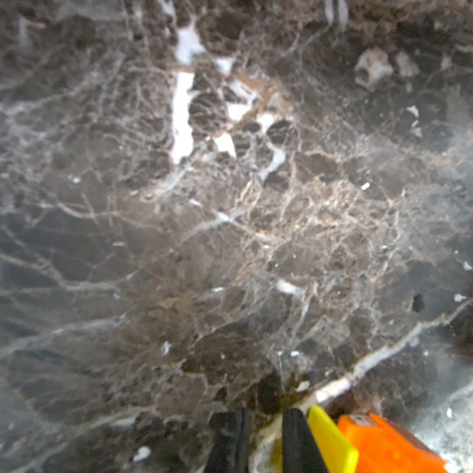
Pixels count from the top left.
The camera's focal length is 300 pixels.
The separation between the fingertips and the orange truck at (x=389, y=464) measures 40 millimeters.
